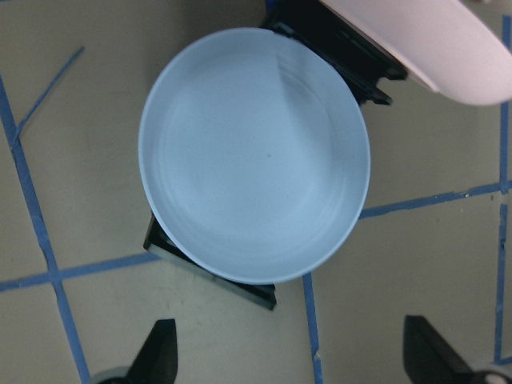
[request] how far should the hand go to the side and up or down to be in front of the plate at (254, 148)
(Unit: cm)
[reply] Approximately 1.7 centimeters left and 7.8 centimeters up.
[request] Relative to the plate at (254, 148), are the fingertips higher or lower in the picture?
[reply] In the picture, the fingertips appear lower than the plate at (254, 148).
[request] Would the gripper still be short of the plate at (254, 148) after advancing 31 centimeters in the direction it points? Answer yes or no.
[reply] No
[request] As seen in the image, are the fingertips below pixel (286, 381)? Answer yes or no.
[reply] No.
